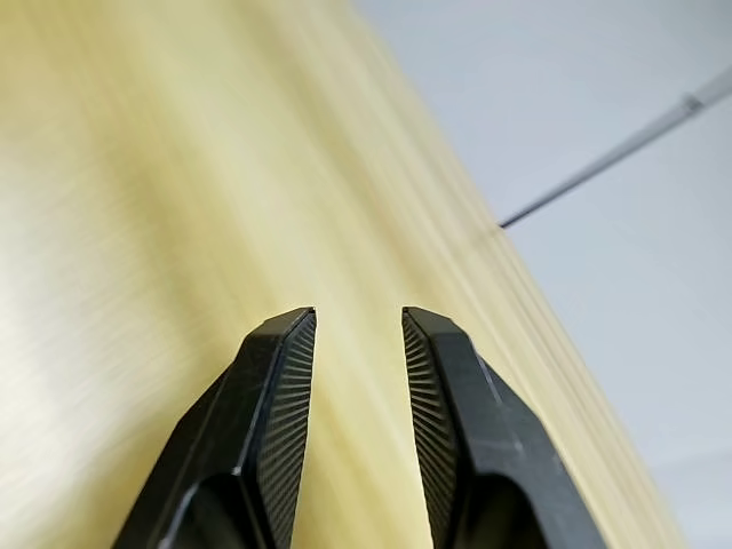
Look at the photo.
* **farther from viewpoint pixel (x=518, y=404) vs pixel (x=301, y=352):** Pixel (x=301, y=352)
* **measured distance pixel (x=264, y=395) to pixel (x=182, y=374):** 31 mm
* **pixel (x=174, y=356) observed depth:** 84 mm
